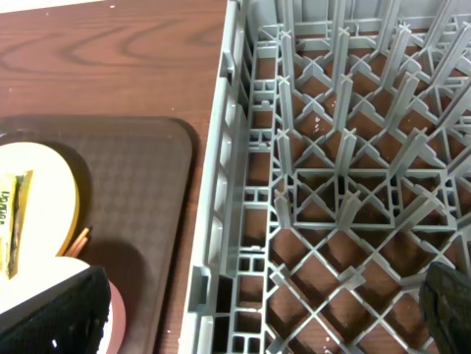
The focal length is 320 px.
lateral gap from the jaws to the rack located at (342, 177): 80 mm right
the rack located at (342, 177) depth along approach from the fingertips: 214 mm
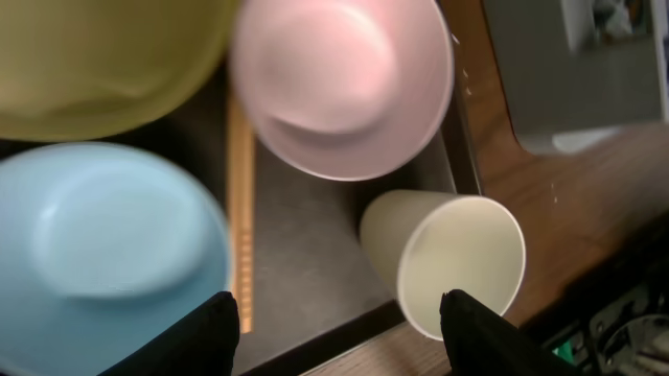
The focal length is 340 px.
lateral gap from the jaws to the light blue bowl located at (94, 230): 140 mm left
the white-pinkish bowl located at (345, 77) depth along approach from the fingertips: 160 mm
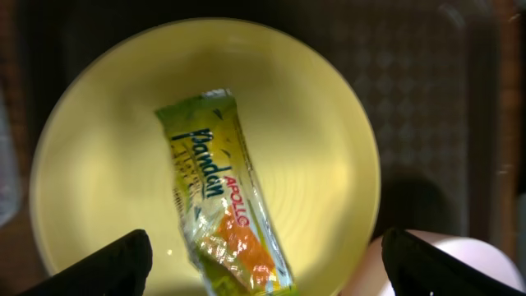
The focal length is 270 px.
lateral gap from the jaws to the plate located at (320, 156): 37 mm right
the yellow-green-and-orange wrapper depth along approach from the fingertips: 55 mm
